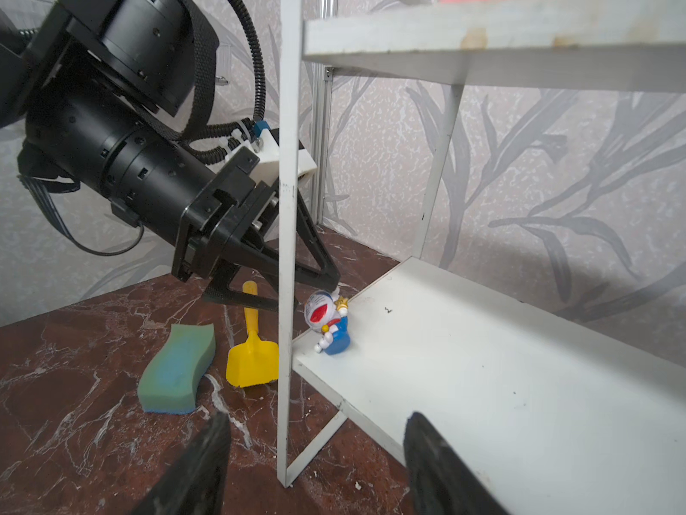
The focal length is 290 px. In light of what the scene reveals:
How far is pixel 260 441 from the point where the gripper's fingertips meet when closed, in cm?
26.3

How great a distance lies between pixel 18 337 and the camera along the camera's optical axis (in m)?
0.368

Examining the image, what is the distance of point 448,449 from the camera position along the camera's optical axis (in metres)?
0.077

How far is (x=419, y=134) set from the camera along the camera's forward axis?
63.0cm

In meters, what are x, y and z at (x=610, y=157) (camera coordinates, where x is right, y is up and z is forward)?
(0.381, 0.135, 0.461)

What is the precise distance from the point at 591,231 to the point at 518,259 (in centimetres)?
10.7

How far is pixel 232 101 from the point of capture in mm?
593

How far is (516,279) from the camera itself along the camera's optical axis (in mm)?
580

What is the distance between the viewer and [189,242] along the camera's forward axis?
0.165m

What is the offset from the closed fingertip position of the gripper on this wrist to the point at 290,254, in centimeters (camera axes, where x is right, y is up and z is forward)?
(-2.1, 5.3, 7.5)

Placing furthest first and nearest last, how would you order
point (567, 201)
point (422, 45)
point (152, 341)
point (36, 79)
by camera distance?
point (567, 201), point (152, 341), point (36, 79), point (422, 45)

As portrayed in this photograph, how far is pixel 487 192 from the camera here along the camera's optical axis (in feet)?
1.890

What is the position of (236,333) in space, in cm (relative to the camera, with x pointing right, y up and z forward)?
(-16.6, -11.0, 43.4)

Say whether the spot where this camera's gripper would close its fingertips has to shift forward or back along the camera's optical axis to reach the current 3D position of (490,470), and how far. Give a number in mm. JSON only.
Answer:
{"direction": "forward", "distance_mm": 58}

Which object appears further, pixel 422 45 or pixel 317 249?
pixel 317 249

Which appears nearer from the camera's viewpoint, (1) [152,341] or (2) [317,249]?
(2) [317,249]

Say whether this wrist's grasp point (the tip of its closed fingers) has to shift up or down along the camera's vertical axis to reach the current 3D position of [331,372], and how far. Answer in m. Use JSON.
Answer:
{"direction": "down", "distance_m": 0.020}

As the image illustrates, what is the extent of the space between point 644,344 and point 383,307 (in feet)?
1.592

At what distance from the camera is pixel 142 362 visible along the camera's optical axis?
0.364 meters

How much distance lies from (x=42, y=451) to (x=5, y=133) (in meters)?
0.409

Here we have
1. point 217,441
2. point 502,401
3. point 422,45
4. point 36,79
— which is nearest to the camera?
point 217,441

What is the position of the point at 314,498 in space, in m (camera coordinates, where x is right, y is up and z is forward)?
(-0.028, -0.212, 0.270)

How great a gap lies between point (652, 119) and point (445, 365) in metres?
0.464

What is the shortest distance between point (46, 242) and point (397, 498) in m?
0.620

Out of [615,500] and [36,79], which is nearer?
[36,79]

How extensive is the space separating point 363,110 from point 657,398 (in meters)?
0.655

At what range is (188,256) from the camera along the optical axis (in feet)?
0.571
